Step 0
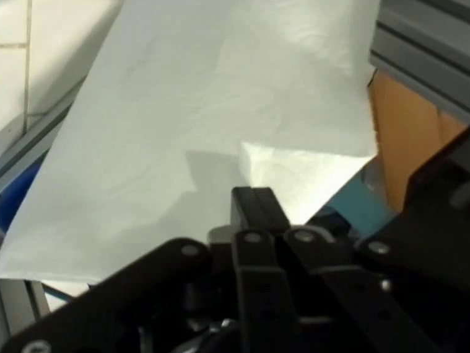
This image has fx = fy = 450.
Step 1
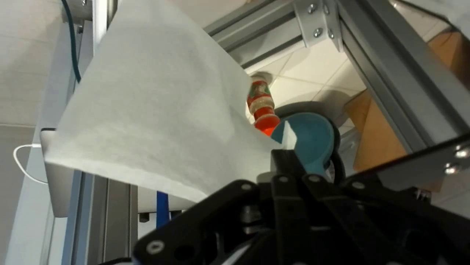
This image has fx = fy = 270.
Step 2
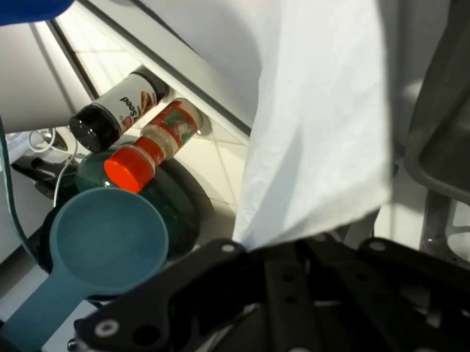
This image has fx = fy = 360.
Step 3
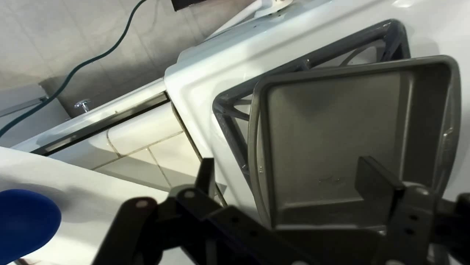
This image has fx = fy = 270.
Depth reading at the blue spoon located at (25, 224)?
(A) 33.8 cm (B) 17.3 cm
A

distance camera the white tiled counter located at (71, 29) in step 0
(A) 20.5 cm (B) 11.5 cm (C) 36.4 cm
C

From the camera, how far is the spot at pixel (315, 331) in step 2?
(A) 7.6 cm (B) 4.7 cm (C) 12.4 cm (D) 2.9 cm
A

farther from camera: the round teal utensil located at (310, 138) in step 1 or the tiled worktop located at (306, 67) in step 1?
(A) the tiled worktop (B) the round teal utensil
A

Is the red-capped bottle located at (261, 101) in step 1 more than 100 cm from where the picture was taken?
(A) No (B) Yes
A

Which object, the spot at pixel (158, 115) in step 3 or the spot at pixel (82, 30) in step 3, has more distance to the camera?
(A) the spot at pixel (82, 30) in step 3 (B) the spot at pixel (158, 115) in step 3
A

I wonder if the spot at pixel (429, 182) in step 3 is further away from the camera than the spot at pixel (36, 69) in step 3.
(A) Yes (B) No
B

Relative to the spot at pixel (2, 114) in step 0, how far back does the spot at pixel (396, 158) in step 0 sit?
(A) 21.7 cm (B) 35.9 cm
A

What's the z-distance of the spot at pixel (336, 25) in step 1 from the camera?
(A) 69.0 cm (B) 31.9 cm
B

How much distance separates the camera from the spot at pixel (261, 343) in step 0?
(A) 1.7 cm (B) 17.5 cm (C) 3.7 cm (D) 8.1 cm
D

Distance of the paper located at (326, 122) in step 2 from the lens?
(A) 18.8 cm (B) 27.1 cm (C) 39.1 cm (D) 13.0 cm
D

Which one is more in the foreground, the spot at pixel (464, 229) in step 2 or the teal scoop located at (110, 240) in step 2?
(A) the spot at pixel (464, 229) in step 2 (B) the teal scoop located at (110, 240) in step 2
B

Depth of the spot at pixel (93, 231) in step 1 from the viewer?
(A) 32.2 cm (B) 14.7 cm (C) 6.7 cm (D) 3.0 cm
A

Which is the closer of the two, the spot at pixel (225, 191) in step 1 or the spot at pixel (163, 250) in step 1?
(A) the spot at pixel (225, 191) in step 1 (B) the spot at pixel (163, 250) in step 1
B

